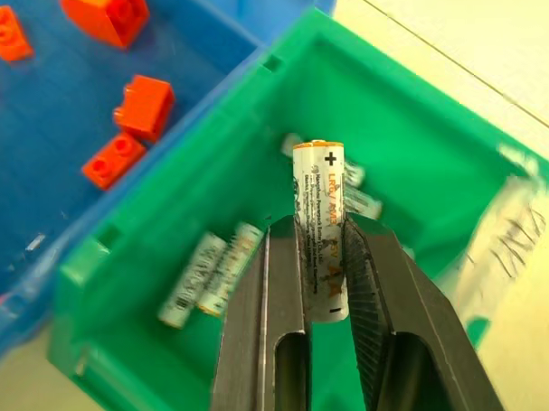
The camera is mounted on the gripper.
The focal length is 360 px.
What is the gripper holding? A white and orange battery.
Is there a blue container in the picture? Yes, there is.
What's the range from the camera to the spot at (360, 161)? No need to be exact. Approximately 21 cm
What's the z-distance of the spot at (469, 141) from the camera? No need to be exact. Approximately 15 cm
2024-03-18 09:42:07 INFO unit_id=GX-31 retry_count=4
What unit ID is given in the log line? The unit ID is GX-31.
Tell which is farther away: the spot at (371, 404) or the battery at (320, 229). The battery at (320, 229)
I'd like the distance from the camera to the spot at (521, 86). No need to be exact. Approximately 28 cm
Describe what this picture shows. A dark gripper holds a battery over a green bin with more batteries in it, next to a blue bin containing red-orange toy bricks.
